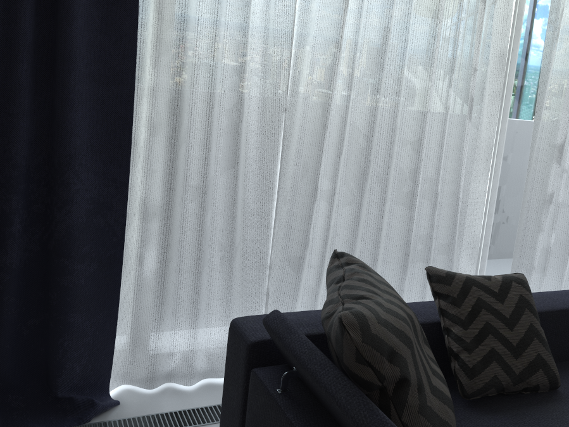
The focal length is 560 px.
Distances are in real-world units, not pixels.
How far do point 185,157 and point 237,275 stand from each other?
1.70ft

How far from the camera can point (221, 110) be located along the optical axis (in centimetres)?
210

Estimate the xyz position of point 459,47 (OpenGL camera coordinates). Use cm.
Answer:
(79, 75, -249)

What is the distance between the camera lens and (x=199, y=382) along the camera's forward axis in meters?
2.33

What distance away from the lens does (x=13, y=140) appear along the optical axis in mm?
1729

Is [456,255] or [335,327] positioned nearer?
[335,327]

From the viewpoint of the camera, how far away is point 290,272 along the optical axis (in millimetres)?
2363

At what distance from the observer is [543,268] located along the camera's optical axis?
2.92 meters

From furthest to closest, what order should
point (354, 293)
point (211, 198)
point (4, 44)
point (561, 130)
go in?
point (561, 130), point (211, 198), point (4, 44), point (354, 293)

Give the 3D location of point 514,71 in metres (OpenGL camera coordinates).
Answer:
(1.14, 0.70, -2.72)

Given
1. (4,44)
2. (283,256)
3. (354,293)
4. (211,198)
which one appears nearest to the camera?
(354,293)

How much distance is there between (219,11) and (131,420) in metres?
1.48

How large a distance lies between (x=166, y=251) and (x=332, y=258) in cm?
70

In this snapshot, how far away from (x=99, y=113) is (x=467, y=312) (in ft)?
4.46

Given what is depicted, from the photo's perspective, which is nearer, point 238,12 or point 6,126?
point 6,126

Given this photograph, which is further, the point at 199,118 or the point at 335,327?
the point at 199,118

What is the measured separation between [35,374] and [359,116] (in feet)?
5.16

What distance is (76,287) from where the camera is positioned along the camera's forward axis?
1931 millimetres

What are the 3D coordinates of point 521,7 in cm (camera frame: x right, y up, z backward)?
(115, 99, -264)

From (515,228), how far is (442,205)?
27.3 inches

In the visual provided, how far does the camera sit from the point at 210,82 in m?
2.02

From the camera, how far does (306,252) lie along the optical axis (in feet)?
7.64

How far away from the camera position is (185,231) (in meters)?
2.16
